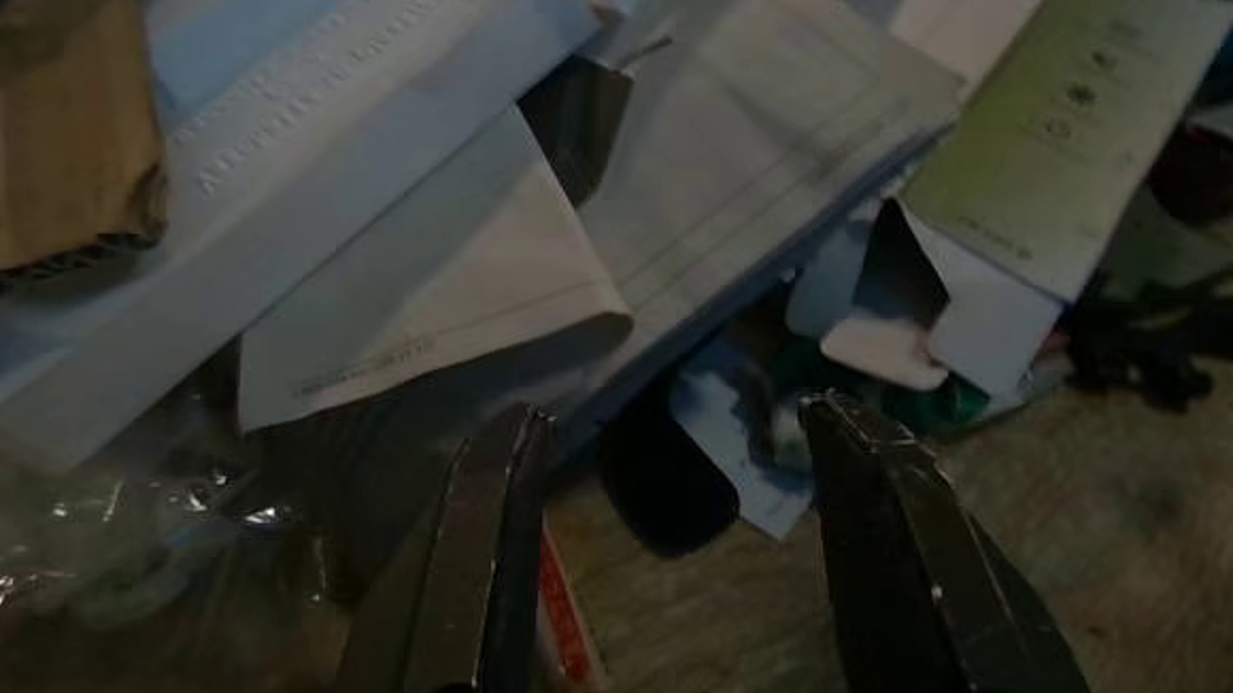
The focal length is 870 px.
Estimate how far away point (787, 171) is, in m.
0.15
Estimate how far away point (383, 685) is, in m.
0.07
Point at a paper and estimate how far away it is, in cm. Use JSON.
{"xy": [477, 266], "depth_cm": 13.0}
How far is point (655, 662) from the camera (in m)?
0.15
